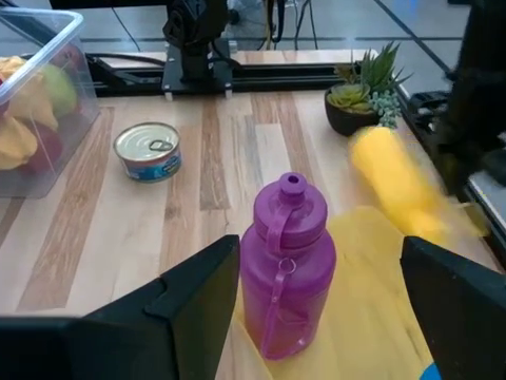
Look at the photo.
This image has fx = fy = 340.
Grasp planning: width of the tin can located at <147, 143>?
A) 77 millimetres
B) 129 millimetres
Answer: A) 77 millimetres
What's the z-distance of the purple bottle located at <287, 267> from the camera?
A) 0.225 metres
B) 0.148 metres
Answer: A) 0.225 metres
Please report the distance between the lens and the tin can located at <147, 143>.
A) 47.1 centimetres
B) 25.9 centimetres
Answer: A) 47.1 centimetres
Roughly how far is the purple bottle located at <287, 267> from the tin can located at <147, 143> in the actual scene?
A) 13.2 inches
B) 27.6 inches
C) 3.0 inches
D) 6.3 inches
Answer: A) 13.2 inches
